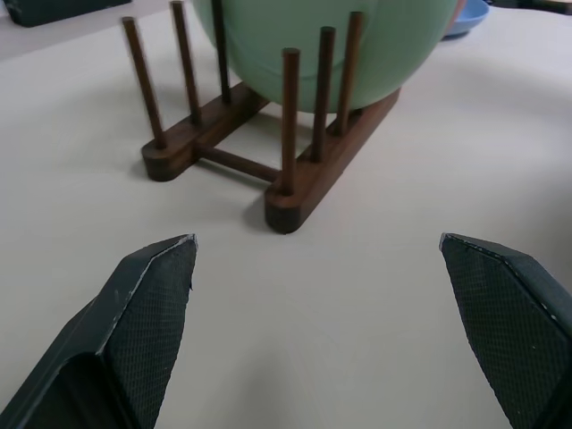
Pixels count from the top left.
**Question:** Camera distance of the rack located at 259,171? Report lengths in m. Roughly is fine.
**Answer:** about 0.23 meters

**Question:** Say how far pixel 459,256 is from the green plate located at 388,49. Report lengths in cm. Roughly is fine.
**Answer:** about 16 centimeters

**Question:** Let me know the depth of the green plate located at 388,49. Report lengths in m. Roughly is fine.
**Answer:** about 0.21 meters

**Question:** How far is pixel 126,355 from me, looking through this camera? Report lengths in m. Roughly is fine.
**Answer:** about 0.06 meters

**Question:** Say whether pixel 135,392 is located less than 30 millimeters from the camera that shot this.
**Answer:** no

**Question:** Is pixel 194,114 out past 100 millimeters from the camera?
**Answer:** yes

